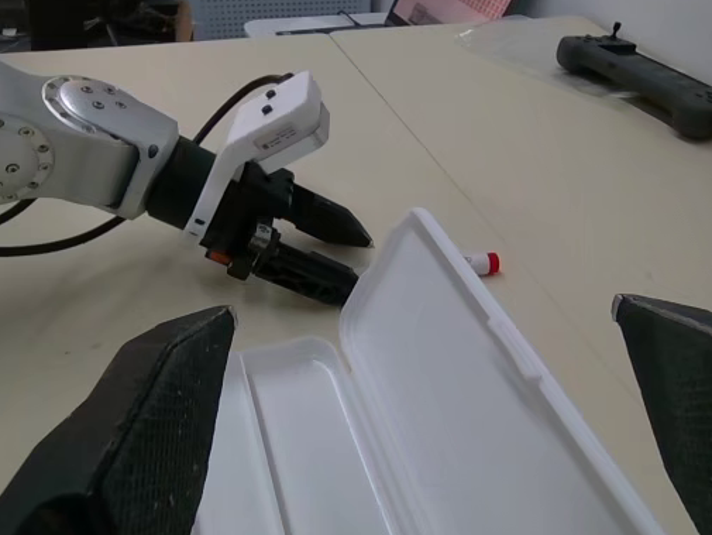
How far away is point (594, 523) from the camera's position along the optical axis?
0.158 meters

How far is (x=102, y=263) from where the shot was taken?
1.130 ft

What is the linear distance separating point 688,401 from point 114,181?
10.87 inches

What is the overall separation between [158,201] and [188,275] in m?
0.057

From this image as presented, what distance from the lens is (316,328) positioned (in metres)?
0.314

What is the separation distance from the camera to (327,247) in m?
0.366

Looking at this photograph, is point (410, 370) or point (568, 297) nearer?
point (410, 370)

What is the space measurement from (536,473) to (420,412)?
6.5 centimetres

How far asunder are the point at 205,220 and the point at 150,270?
0.073m

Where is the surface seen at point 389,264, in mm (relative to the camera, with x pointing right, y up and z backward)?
(16, 1, -261)

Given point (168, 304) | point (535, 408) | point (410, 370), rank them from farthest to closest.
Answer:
point (168, 304), point (410, 370), point (535, 408)

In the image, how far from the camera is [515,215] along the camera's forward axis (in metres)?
0.408

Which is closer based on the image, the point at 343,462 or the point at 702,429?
the point at 702,429

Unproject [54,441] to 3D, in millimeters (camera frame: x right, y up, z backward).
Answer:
(-33, -19, -62)

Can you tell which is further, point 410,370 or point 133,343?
point 410,370

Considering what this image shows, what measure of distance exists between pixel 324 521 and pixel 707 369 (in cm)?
19.4

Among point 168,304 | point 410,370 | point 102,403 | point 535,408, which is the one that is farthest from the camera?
point 168,304

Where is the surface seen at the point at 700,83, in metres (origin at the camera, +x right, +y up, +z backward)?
(0.346, 0.185, -0.542)

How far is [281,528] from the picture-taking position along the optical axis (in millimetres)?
230

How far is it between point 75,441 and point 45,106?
0.810 ft

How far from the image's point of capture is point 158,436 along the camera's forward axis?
69 mm

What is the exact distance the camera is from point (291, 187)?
0.314m

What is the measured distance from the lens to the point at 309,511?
0.774 feet
